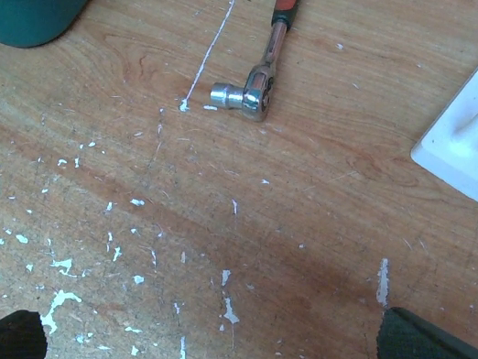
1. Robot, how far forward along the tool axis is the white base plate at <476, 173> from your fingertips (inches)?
Roughly 5.0 in ahead of the tips.
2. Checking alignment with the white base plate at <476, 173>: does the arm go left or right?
Going by the photo, right.
